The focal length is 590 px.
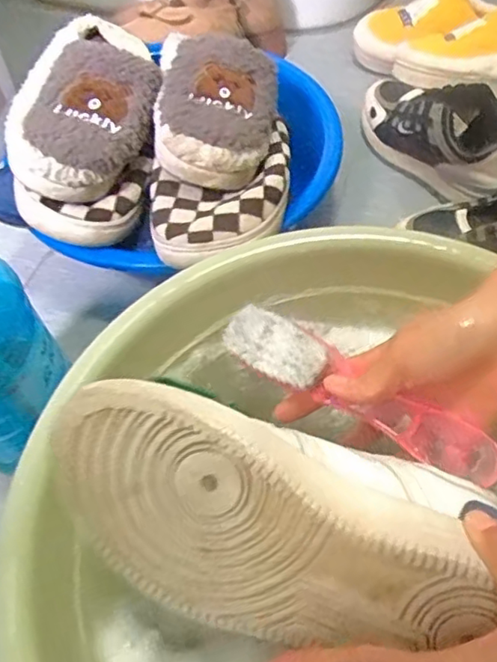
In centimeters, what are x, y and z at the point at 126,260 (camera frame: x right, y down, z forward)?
(-10.8, -6.4, 54.6)

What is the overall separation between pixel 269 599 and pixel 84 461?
10.7 centimetres

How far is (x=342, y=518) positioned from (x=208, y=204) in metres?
0.34

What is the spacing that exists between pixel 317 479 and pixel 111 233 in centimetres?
34.6

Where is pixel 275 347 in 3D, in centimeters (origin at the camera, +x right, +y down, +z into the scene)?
(1.7, 1.0, 37.1)

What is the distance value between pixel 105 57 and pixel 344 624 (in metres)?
0.49

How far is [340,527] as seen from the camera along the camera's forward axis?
263 mm

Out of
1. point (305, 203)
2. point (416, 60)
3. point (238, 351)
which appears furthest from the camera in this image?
point (416, 60)

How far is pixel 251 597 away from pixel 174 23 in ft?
2.21

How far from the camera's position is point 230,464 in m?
0.27

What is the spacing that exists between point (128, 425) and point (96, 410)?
0.057ft

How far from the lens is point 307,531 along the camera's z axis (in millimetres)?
268

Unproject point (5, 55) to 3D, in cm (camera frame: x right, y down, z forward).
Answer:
(-28.7, -32.9, 73.2)

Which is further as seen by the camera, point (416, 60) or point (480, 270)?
point (416, 60)

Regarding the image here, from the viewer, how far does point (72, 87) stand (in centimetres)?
53.9

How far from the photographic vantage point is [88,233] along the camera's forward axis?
1.751 ft

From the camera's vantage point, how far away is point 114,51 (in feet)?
1.77

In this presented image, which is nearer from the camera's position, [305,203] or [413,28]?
[305,203]

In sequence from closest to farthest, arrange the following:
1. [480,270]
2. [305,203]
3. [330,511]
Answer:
[330,511], [480,270], [305,203]

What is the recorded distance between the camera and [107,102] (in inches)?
21.13

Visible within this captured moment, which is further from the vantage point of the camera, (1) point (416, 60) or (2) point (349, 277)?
(1) point (416, 60)

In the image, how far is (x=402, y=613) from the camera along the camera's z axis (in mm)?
263

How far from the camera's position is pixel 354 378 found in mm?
352
